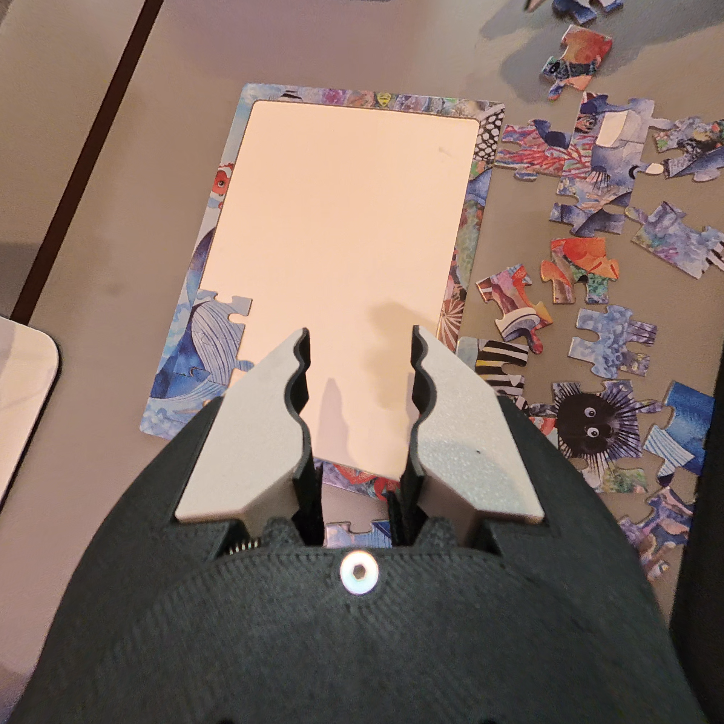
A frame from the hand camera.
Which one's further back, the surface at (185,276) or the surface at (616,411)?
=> The surface at (185,276)
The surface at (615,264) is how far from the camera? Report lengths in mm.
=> 204 millimeters
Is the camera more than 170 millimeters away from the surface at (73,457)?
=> Yes
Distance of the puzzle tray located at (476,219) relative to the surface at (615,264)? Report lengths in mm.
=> 97 millimeters
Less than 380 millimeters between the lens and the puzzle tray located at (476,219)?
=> Yes
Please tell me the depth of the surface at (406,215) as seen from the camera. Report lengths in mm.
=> 227 millimeters
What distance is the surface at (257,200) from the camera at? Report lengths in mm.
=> 245 millimeters
